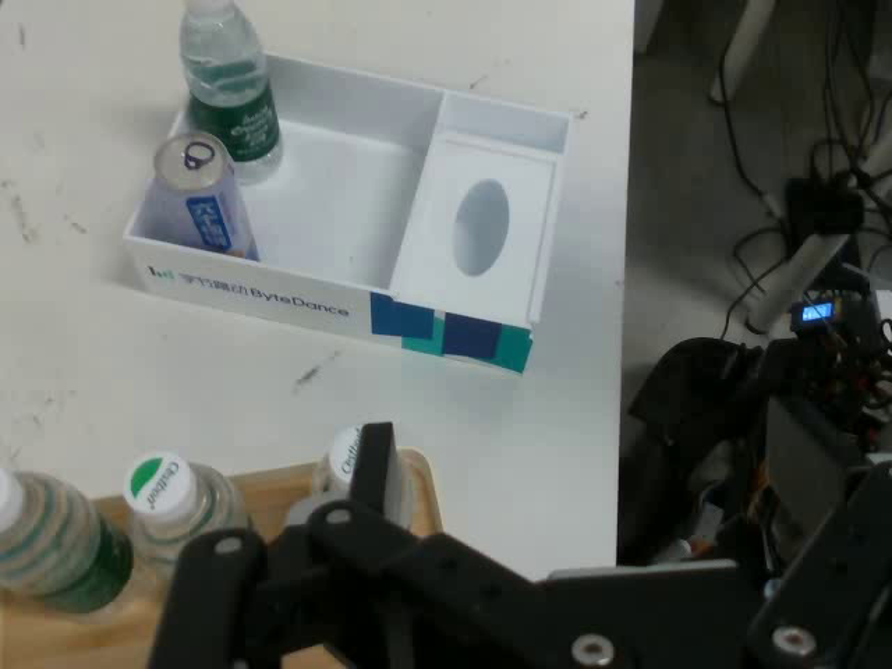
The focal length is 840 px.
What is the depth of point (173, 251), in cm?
60.5
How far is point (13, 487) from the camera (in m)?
0.412
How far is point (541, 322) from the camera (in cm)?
68.0
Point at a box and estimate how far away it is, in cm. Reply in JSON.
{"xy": [251, 286], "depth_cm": 62.7}
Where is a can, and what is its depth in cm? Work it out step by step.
Pixel: (205, 195)
Endpoints: (175, 137), (208, 249)
Apparent span = sqrt((208 - 175)^2 + (249 - 137)^2) = 117 px
True span ≈ 8.3 cm
Depth = focal length * true span / apparent span = 840 * 8.3 / 117 = 59.6 cm
